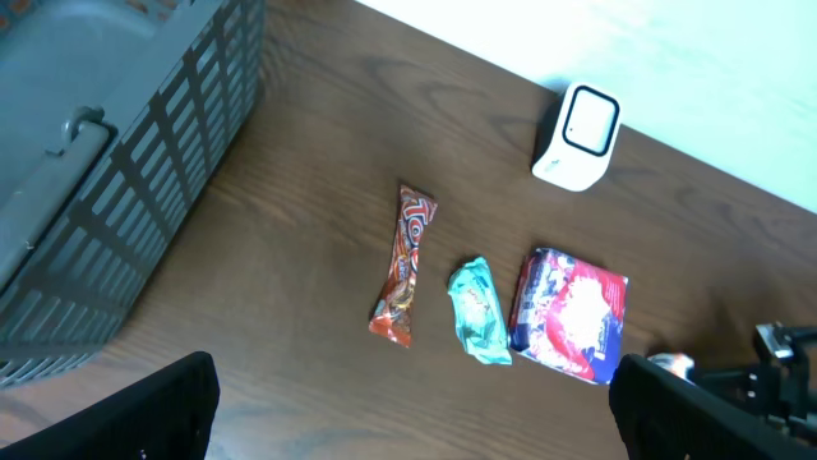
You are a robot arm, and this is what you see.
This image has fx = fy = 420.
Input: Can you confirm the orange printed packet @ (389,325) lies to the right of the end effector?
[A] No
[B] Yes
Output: A
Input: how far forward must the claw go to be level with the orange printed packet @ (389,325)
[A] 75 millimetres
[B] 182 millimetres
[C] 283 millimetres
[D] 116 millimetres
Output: C
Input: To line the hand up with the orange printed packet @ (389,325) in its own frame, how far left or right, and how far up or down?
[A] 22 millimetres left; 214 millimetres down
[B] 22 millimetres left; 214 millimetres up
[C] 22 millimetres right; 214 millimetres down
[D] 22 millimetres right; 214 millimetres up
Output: A
